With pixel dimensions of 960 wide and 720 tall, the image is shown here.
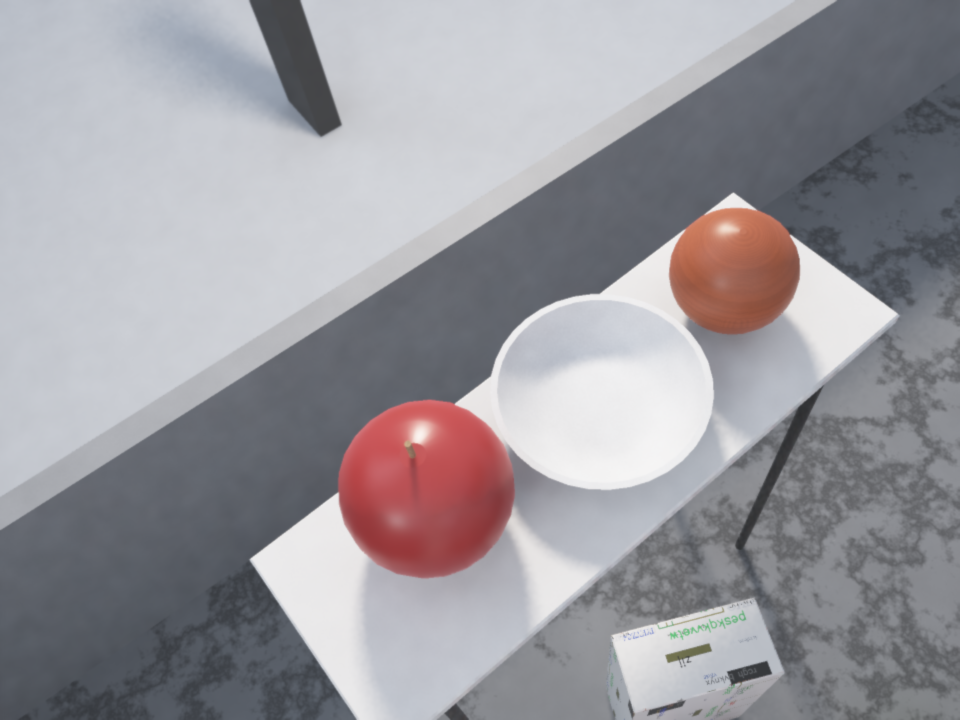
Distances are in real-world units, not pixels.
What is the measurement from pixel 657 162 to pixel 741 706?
0.381 m

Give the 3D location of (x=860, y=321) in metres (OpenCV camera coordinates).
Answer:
(0.176, -0.018, 0.401)

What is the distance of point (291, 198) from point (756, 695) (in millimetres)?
1638

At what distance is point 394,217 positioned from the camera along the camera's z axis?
1878 millimetres

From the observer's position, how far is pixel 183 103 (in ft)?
7.004

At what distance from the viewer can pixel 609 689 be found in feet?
1.934

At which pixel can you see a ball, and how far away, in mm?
(734, 270), 361 mm

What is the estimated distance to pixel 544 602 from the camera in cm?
35.2

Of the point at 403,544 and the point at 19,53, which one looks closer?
the point at 403,544

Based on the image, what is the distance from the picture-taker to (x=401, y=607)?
357mm

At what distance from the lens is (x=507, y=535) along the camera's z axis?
14.48 inches

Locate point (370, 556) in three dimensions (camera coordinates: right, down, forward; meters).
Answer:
(-0.042, 0.075, 0.331)

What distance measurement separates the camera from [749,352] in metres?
0.399

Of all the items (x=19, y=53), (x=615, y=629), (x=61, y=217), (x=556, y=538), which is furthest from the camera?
(x=19, y=53)

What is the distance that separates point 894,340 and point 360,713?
58.1 cm

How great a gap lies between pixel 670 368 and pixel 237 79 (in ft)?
6.645

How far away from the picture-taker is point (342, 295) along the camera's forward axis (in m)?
0.550

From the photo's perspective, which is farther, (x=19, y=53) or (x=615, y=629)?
(x=19, y=53)
